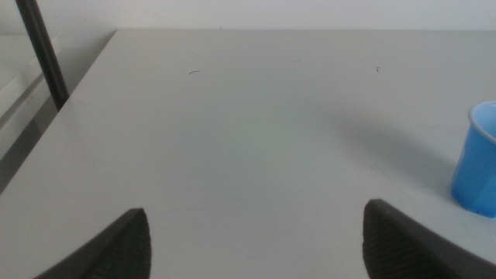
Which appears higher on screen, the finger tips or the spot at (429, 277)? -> the finger tips
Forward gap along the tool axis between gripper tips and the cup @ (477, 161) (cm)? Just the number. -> 14.4
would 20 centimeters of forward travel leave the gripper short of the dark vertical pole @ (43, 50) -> yes
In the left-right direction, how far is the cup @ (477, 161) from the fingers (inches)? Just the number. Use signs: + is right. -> +6.8
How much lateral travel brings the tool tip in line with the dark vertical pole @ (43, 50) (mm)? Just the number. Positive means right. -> -231
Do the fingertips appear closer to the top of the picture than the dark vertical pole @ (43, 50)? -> no
